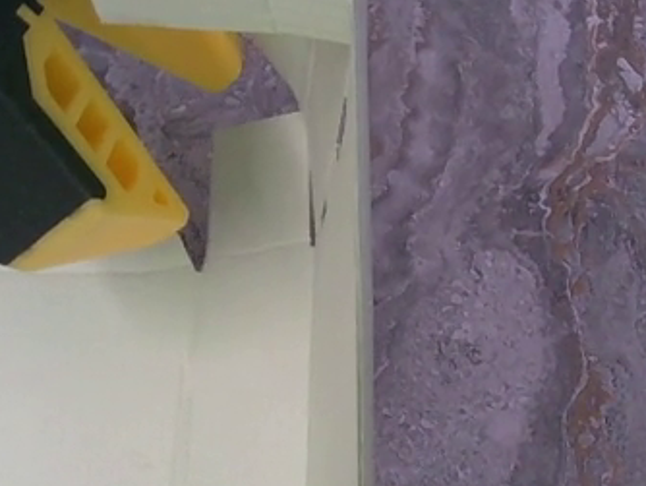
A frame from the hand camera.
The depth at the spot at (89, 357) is 235mm.
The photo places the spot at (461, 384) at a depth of 253mm.
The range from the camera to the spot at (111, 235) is 178mm.
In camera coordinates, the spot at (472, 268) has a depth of 270mm.
